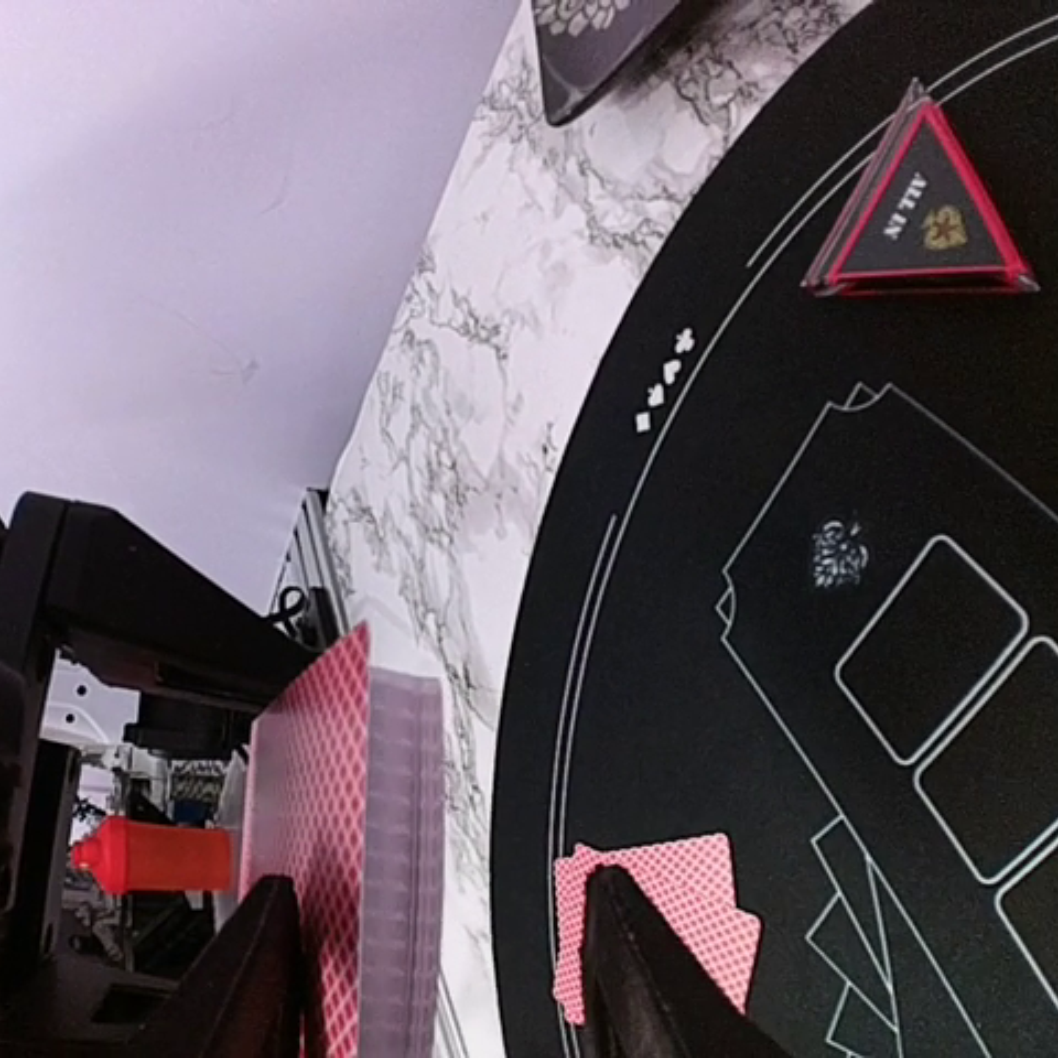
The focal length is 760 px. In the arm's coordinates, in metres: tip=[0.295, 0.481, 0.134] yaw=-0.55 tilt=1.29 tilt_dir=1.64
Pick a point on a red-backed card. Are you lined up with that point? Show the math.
Red-backed card: pixel (686, 876)
Where the gripper would land if it went straight down: (902, 841)
Offset right in the image ≈ -0.076 m
Offset up in the image ≈ -0.003 m
Image right, in the arm's axes = (cos(yaw), sin(yaw)) = (cos(-0.55), sin(-0.55)) = (0.853, -0.523)
Image up, in the arm's axes = (-sin(yaw), cos(yaw)) = (0.523, 0.853)
Move = offset right × image right + offset up × image up = -0.076 × (0.853, -0.523) + (-0.003) × (0.523, 0.853) = (-0.066, 0.037) m
Target = tip + move = (0.295, 0.481) + (-0.066, 0.037) = (0.229, 0.518) m
Distance to move = √((-0.066)² + 0.037²) = 0.076 m
Lined up (within 0.02 m)? 0.076 ≥ 0.02, so no
